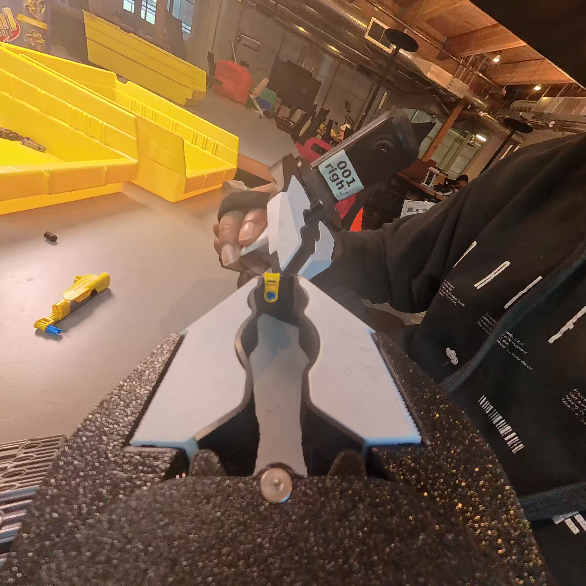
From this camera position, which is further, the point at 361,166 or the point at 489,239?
the point at 489,239

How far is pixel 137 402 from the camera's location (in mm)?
69

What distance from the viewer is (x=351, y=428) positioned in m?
0.07

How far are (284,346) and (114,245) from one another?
22.2cm

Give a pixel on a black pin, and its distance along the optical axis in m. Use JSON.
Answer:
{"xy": [49, 236], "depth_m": 0.270}

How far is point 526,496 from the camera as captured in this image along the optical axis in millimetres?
168

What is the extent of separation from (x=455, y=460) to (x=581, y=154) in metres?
0.33

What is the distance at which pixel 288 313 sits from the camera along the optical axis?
0.33 meters

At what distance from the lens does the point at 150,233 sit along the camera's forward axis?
1.183 feet

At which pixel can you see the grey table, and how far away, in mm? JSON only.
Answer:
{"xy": [131, 263], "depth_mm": 298}

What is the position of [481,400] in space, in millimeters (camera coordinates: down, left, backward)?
(91, -158, -235)

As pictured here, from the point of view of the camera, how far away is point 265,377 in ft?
0.82

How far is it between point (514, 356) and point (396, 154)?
7.41 inches

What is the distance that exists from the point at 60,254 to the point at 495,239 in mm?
430

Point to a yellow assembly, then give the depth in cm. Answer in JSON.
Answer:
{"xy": [72, 301], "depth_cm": 21.4}

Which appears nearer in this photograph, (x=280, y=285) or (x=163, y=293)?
(x=280, y=285)

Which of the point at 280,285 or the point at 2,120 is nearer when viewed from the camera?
the point at 280,285

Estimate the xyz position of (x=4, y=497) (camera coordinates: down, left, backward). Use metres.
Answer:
(0.062, 0.087, -0.078)

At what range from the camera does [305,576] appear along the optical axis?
0.04 meters

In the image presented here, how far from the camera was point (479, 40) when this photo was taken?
184.06 inches
